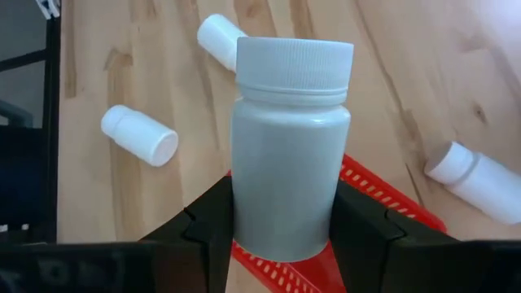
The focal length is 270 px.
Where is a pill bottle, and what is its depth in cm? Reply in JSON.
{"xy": [291, 146], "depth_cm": 7.4}
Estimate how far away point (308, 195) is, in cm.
8.0
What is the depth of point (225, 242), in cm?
8.3
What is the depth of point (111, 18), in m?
0.342
